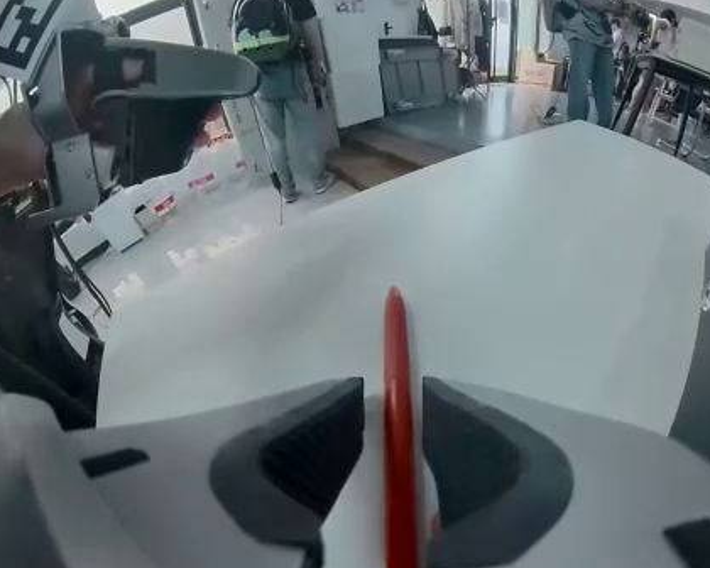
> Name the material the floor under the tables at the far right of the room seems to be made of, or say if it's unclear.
Unclear, but smooth and shiny
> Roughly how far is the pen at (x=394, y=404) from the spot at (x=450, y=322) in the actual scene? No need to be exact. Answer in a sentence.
The pen at (x=394, y=404) and the spot at (x=450, y=322) sit about 5 cm from each other.
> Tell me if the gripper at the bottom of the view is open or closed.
The gripper is partly open, with a gap between its two dark fingertips.
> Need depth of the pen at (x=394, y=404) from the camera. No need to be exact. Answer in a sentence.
The z-distance from the camera to the pen at (x=394, y=404) is 11 cm.
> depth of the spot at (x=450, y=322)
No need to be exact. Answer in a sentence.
The camera sees the spot at (x=450, y=322) at a depth of 14 cm.
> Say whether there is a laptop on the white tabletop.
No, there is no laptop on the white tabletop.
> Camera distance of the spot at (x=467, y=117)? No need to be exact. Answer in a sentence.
Measured from the camera, the spot at (x=467, y=117) is 190 cm away.
